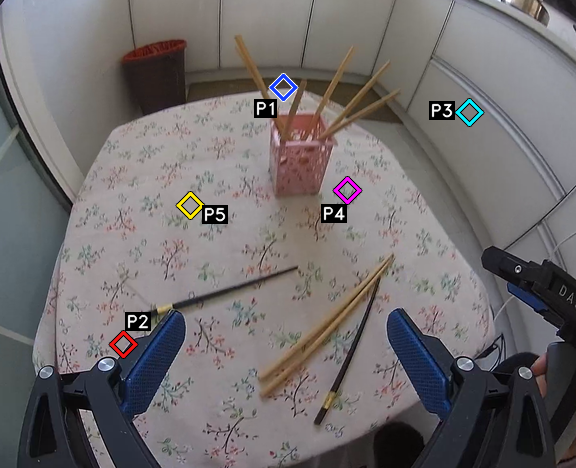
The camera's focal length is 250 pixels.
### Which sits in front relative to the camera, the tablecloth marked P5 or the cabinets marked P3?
the tablecloth

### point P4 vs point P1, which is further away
point P1

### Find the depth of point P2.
about 226 millimetres

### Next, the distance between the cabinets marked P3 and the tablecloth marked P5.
about 905 millimetres

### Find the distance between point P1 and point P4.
about 936 millimetres

